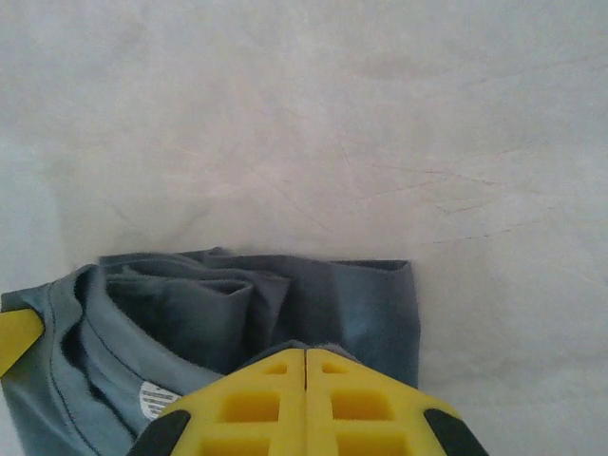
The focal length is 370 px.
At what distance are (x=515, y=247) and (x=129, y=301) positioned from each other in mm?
190

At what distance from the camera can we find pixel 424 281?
178mm

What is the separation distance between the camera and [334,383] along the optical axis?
72mm

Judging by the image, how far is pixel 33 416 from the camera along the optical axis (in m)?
0.19

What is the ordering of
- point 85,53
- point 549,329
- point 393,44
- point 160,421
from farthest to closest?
point 85,53
point 393,44
point 549,329
point 160,421

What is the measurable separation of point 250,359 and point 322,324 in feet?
0.13

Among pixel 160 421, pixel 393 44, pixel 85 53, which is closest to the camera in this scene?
pixel 160 421

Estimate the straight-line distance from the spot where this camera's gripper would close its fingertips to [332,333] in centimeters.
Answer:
9.5

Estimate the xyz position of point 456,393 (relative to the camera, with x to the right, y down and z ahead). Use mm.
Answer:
(73, 77, 173)

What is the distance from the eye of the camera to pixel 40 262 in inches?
11.06

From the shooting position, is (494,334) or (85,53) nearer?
(494,334)

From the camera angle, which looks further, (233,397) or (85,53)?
(85,53)

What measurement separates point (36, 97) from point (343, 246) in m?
0.27

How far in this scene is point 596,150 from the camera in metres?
0.15

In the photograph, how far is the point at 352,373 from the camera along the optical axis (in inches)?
3.00

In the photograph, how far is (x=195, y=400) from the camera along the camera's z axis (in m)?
0.07

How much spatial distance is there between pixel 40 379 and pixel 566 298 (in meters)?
0.25

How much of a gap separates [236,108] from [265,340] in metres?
0.13

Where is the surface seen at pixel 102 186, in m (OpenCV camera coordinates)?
(-0.137, -0.030, 0.257)

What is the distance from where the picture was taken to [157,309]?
191 mm

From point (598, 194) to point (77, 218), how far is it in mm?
305

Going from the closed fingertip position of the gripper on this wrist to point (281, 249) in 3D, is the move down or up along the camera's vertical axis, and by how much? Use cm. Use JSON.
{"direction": "up", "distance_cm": 2.4}

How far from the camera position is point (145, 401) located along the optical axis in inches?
5.92

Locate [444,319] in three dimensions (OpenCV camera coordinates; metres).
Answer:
(0.068, 0.043, 0.175)

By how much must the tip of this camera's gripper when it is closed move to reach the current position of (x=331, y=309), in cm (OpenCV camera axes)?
(1.4, 0.5, 9.4)

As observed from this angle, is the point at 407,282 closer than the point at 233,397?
No

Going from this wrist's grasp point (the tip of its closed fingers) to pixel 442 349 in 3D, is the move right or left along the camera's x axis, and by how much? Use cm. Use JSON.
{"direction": "right", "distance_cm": 6.6}
